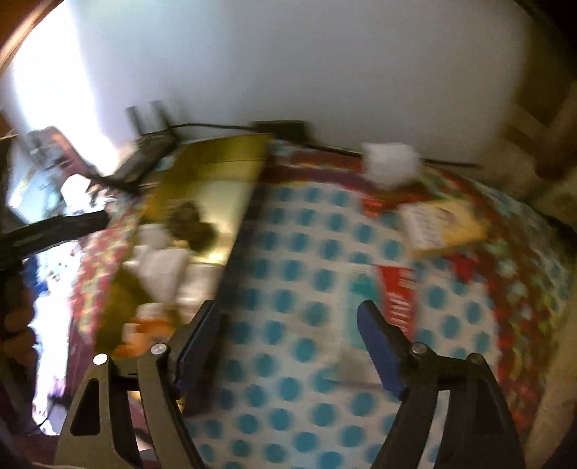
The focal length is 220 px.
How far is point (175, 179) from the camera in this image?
0.949ft

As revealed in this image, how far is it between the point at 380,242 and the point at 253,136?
0.20 meters

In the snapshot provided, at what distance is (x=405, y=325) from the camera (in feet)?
0.51

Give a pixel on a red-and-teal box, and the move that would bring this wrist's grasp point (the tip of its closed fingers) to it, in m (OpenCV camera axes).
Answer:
[391,299], offset (0.086, 0.010, 0.039)

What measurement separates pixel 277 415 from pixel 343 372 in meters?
0.07

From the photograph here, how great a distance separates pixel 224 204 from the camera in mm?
279

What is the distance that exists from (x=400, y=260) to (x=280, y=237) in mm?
130

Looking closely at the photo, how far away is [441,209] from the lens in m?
0.19

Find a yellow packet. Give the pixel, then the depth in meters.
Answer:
[443, 223], 0.178 meters

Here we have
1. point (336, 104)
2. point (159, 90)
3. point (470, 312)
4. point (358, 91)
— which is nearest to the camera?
point (470, 312)

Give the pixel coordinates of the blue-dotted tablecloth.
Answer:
[288,274]

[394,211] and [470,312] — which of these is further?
[394,211]

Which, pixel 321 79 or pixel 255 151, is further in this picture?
pixel 255 151

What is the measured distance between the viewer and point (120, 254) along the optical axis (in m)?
0.29

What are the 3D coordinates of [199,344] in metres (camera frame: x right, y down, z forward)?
(-0.038, 0.043, 0.082)

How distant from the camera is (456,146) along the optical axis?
212 mm

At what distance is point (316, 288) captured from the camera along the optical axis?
209 millimetres

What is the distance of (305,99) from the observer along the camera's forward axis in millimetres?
263

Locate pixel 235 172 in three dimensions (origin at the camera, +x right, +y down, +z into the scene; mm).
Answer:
(-76, -102, 302)

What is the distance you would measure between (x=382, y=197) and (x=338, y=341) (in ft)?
0.51

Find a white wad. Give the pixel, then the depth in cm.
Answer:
[391,164], 20.8 cm
